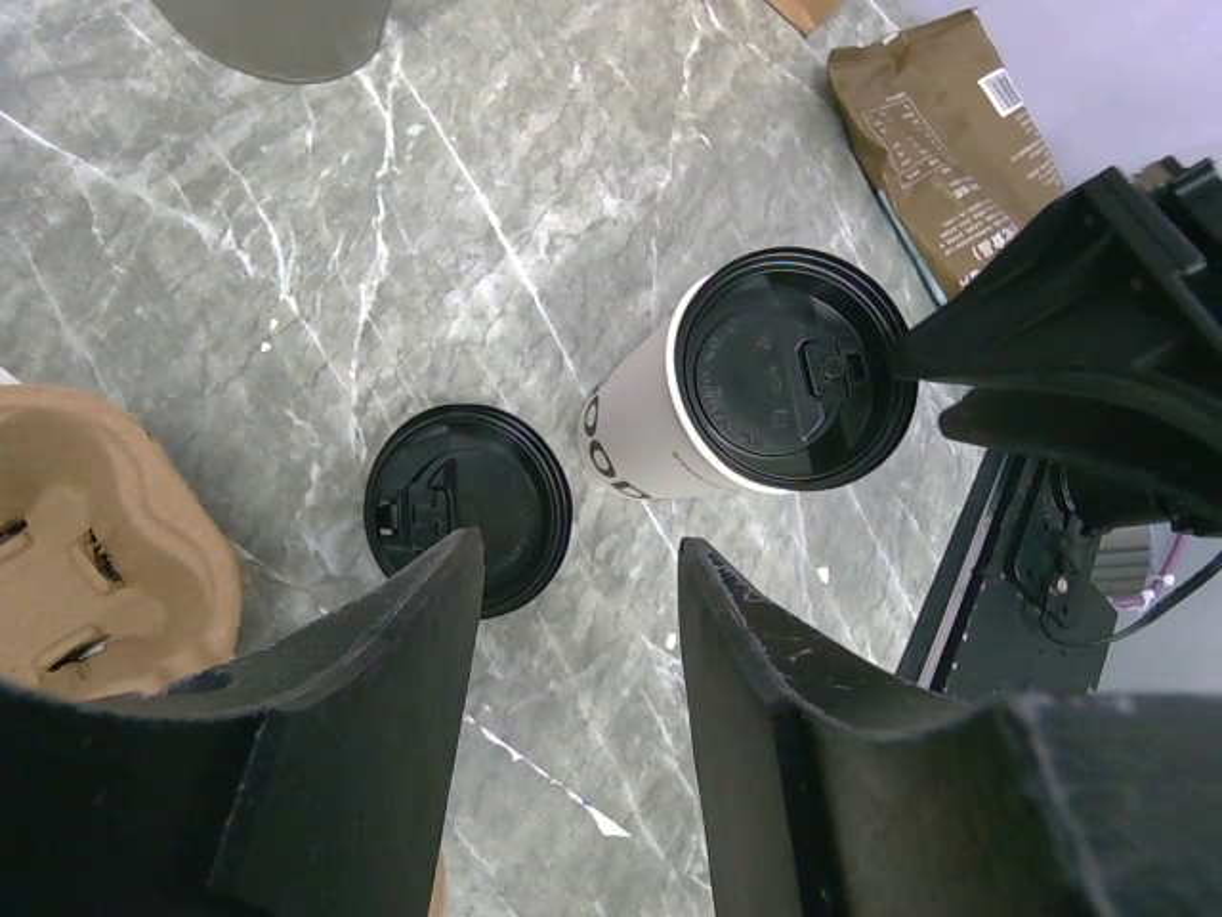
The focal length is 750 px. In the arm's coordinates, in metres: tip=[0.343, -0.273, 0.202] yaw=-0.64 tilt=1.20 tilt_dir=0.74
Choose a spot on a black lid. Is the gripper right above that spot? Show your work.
Black lid: at (464, 467)
Spot straight below the gripper: (399, 613)
Offset right in the picture ≈ 0.022 m
Offset up in the picture ≈ 0.065 m
Picture right, in the arm's axes = (cos(yaw), sin(yaw)) = (cos(-0.64), sin(-0.64)) = (0.802, -0.597)
Picture up, in the arm's axes = (-sin(yaw), cos(yaw)) = (0.597, 0.802)
Move = offset right × picture right + offset up × picture up = 0.022 × (0.802, -0.597) + 0.065 × (0.597, 0.802) = (0.056, 0.039) m
Target = tip + move = (0.343, -0.273) + (0.056, 0.039) = (0.399, -0.234) m
Length of the move = √(0.056² + 0.039²) = 0.068 m
Lined up (within 0.02 m)? 0.068 ≥ 0.02, so no
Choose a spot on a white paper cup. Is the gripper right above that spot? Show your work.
White paper cup: at (655, 440)
Spot straight below the gripper: (399, 613)
Offset right in the picture ≈ 0.076 m
Offset up in the picture ≈ 0.064 m
Picture right, in the arm's axes = (cos(yaw), sin(yaw)) = (cos(-0.64), sin(-0.64)) = (0.802, -0.597)
Picture up, in the arm's axes = (-sin(yaw), cos(yaw)) = (0.597, 0.802)
Move = offset right × picture right + offset up × picture up = 0.076 × (0.802, -0.597) + 0.064 × (0.597, 0.802) = (0.099, 0.006) m
Target = tip + move = (0.343, -0.273) + (0.099, 0.006) = (0.442, -0.267) m
Length of the move = √(0.099² + 0.006²) = 0.099 m
Lined up (within 0.02 m)? 0.099 ≥ 0.02, so no
